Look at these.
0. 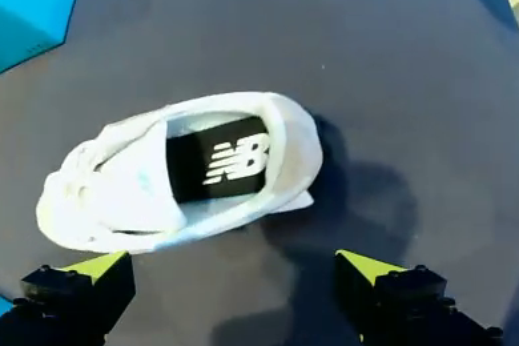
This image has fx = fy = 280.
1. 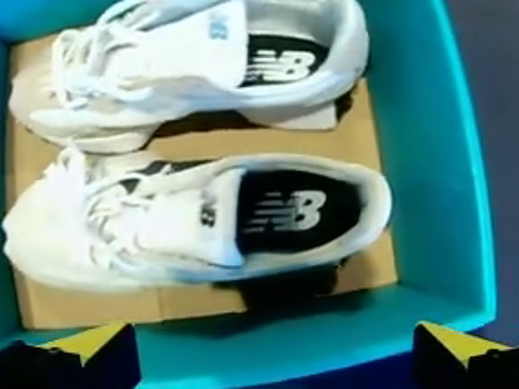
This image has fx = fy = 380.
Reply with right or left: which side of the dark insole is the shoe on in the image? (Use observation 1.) Left
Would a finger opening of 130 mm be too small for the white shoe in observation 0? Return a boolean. False
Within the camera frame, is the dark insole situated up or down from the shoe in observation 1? Up
